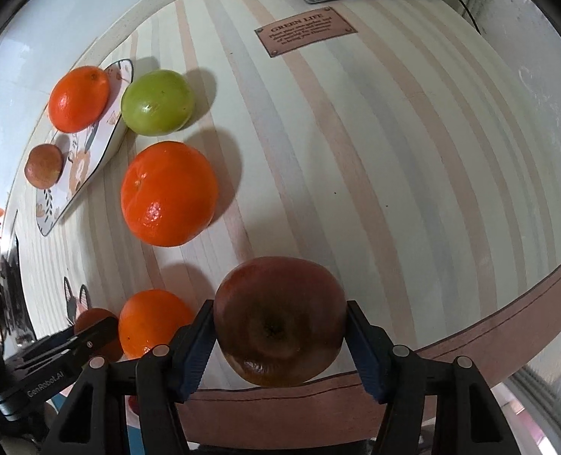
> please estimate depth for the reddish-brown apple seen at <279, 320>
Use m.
about 0.082m
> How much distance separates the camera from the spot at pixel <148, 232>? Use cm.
about 11.9cm
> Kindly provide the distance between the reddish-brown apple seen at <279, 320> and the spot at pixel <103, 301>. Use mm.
about 220mm
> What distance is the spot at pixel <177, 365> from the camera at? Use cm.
about 6.1cm
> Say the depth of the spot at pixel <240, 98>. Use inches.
about 6.0in
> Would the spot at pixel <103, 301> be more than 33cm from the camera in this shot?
no
